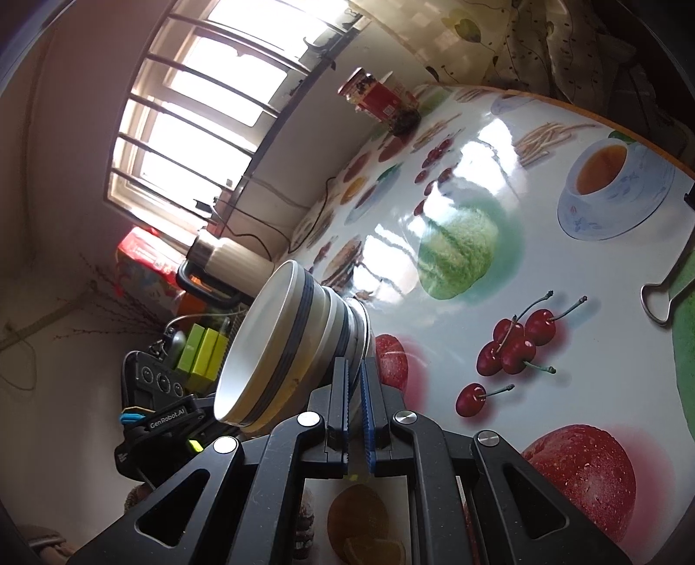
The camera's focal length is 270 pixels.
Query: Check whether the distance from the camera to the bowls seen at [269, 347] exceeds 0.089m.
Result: yes
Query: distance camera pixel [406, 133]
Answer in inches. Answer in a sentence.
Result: The estimated depth of pixel [406, 133] from the camera is 15.1in.
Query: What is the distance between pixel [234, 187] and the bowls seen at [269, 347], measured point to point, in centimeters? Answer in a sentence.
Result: Going straight from pixel [234, 187] to the bowls seen at [269, 347] covers 76.1cm.
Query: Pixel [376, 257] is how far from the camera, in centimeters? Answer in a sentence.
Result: From where the picture was taken, pixel [376, 257] is about 27.7cm away.
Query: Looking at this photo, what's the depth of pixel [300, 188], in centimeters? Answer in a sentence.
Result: Looking through the camera, pixel [300, 188] is about 70.4cm away.
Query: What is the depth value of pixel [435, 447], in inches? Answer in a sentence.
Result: The camera sees pixel [435, 447] at a depth of 2.5in.
